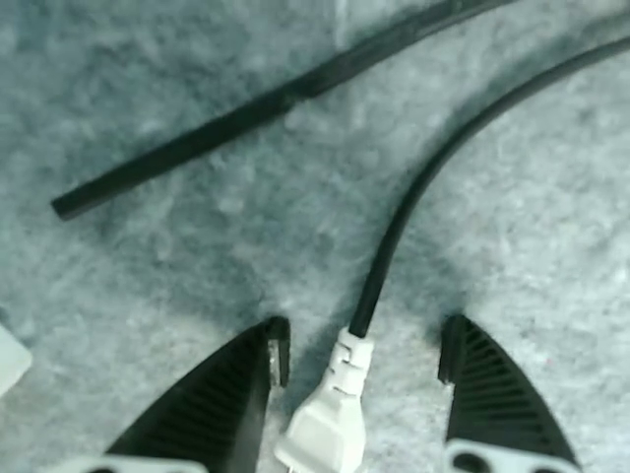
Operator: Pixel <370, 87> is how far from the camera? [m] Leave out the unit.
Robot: 0.09
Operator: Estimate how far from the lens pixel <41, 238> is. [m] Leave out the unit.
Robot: 0.10
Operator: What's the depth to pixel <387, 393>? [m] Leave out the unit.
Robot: 0.12
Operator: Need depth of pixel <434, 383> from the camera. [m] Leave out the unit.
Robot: 0.12
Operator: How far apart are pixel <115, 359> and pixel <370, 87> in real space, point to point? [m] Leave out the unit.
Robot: 0.10
